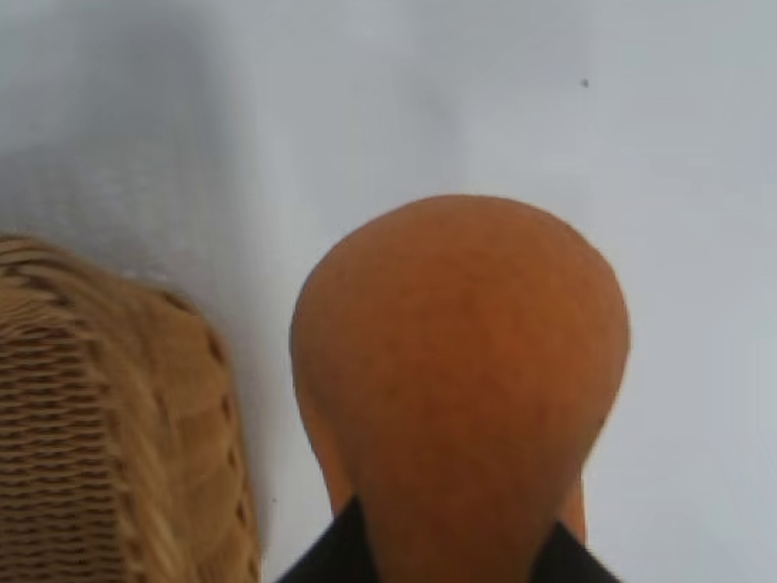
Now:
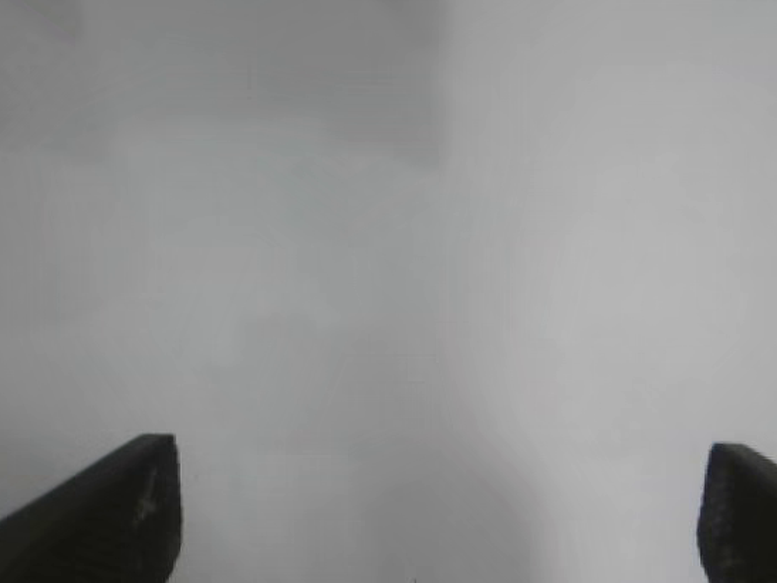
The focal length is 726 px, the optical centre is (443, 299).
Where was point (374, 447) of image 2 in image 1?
out of view
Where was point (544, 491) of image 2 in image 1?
out of view
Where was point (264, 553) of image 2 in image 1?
out of view
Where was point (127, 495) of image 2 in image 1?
on the gripper
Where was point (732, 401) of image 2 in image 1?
out of view
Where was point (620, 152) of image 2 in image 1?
out of view
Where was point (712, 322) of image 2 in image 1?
out of view
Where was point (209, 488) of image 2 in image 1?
out of view
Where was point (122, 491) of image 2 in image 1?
on the gripper
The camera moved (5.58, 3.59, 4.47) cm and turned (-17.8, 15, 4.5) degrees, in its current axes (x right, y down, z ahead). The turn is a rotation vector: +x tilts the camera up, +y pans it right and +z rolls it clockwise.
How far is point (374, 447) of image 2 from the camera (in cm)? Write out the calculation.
Match in image 1: out of view, so can't triangulate
Estimated depth ≈ 27.4 cm
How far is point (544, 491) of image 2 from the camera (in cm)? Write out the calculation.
Match in image 1: out of view, so can't triangulate
Estimated depth ≈ 28.5 cm
